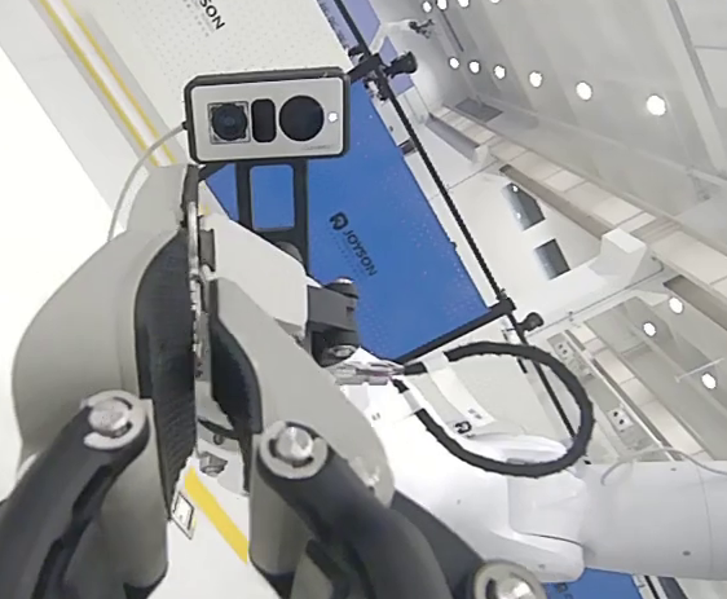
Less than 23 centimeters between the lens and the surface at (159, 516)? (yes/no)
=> Yes
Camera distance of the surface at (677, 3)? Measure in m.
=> Roughly 6.275 meters from the viewpoint.
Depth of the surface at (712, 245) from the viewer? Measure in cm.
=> Estimated at 712.9 centimeters.
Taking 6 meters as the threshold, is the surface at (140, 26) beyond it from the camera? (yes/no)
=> No
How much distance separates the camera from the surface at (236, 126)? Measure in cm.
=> The surface at (236, 126) sits about 24.9 centimeters away.
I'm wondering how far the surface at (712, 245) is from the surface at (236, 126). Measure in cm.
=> I get 777.4 centimeters.
